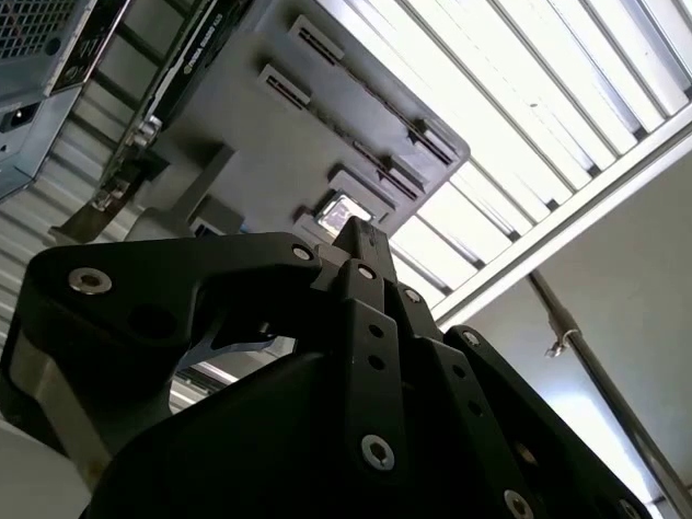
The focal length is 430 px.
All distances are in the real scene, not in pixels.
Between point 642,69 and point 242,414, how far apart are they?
1.210 feet

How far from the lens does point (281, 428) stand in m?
0.068

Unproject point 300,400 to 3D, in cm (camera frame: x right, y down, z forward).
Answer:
(-0.8, 2.4, 7.5)

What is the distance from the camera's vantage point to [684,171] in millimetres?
995

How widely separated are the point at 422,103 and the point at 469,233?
123mm

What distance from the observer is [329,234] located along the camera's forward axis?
0.359 meters

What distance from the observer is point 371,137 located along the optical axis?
323 millimetres

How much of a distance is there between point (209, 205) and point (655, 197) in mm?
1071

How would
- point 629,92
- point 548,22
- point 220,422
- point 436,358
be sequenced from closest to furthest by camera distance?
point 220,422
point 436,358
point 548,22
point 629,92

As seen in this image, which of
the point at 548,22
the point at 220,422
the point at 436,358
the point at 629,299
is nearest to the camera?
the point at 220,422

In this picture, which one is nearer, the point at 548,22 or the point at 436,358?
the point at 436,358

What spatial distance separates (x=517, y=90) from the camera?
314mm

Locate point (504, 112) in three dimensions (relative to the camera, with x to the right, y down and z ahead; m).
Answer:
(0.118, -0.110, 0.322)

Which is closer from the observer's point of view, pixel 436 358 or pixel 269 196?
pixel 436 358

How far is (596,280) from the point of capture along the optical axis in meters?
1.020

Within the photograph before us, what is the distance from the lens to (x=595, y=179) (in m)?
0.350

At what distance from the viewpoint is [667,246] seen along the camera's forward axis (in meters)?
1.019

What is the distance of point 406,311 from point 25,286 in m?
0.081

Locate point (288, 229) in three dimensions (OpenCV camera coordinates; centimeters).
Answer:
(-4.8, -2.5, 36.5)

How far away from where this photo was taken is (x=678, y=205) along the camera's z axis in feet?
3.322

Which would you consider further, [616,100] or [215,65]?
[616,100]

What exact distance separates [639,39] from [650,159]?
94 millimetres

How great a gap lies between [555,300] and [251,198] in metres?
0.452
